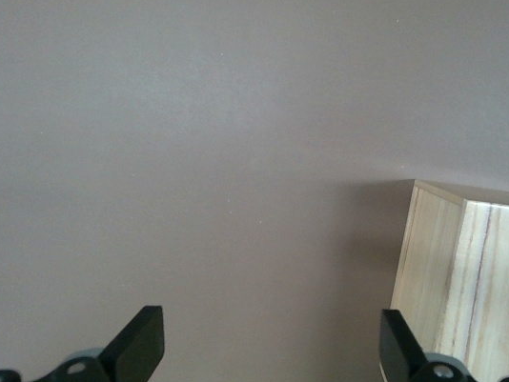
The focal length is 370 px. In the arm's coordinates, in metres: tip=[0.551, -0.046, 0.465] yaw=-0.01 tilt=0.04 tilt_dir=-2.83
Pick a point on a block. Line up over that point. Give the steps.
Block: pixel (497, 282)
Spot straight below the gripper: (299, 199)
Gap right in the image ≈ 0.232 m
Gap up in the image ≈ -0.075 m
Image right, in the arm's axes = (cos(yaw), sin(yaw)) = (cos(-0.01), sin(-0.01)) = (1.000, -0.010)
Image up, in the arm's axes = (-sin(yaw), cos(yaw)) = (0.010, 1.000)
Move = gap right · image right + gap up · image up = 0.232 · (1.000, -0.010) + (-0.075) · (0.010, 1.000) = (0.231, -0.077) m
Goal = tip + move = (0.551, -0.046) + (0.231, -0.077) = (0.782, -0.123) m
Distance to move = √(0.231² + (-0.077)²) = 0.243 m
Lined up before moving (within 0.02 m)? 0.243 ≥ 0.02, so no
